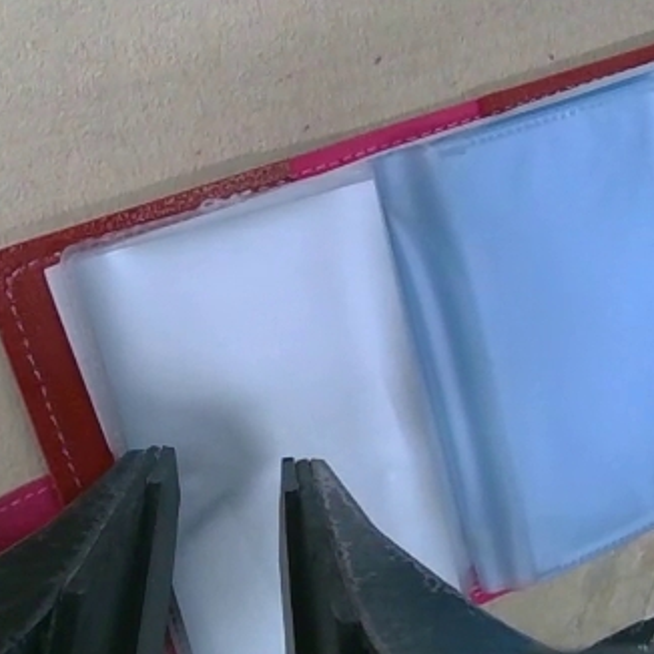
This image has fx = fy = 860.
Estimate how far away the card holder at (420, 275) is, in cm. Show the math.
Real span ≈ 9.6 cm
Edge pixels: (341, 142), (484, 585)
Span in the image = √((484 - 341)² + (585 - 142)²) = 466 px
Distance = focal length · real span / span in the image = 860 · 9.6 / 466 = 17.7 cm
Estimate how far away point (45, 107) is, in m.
0.148
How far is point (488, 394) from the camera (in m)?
0.172
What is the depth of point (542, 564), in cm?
18.1
